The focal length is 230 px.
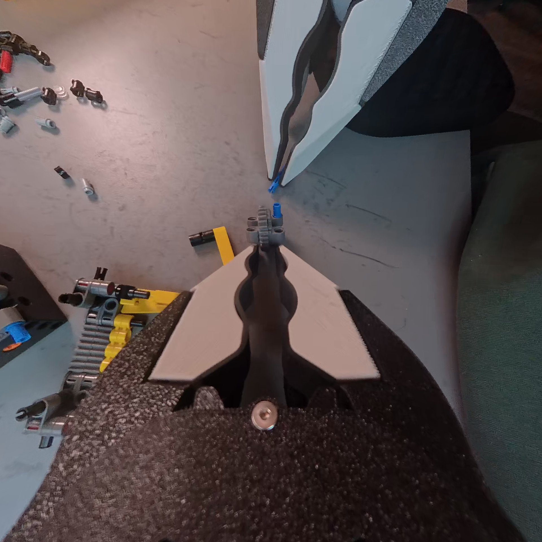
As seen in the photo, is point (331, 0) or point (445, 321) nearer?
point (331, 0)

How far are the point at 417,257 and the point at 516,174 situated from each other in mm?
102

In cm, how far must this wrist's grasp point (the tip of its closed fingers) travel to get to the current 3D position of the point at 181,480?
12.4

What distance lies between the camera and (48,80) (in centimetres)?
16.7

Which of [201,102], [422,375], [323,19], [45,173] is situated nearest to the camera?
[422,375]

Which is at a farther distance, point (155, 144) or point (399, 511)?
point (155, 144)

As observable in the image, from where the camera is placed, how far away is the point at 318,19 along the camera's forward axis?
0.113m

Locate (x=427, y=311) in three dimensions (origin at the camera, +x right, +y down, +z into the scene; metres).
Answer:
(0.111, 0.029, 0.162)

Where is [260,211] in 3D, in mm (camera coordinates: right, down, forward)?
(-7, -38, 145)

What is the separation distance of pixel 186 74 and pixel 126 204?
123mm

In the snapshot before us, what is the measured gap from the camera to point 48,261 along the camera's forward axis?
0.453 feet

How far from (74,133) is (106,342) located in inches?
5.85

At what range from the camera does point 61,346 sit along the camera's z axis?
0.128 meters

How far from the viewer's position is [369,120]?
0.181 metres

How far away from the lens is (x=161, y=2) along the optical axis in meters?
0.199

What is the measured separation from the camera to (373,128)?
0.603 feet

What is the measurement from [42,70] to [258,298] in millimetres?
232

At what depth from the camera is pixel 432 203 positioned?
7.26 inches

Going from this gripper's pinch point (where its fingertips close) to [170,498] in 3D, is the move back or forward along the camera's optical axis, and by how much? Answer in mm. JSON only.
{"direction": "back", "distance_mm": 112}

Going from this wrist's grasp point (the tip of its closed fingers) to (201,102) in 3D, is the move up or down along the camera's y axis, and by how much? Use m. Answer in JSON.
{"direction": "up", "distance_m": 0.119}

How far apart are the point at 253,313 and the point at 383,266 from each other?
10.0 cm

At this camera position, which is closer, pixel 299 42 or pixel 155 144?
pixel 299 42

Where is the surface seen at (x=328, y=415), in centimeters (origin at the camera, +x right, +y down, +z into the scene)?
(1.3, 3.3, 5.2)

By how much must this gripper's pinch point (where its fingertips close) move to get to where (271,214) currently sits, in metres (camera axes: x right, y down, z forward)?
(0.000, -0.026, 0.011)

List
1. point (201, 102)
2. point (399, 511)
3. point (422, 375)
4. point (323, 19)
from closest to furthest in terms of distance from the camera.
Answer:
point (399, 511) → point (422, 375) → point (323, 19) → point (201, 102)

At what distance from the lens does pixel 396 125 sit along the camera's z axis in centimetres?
18.3

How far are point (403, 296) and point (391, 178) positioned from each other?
9.7cm
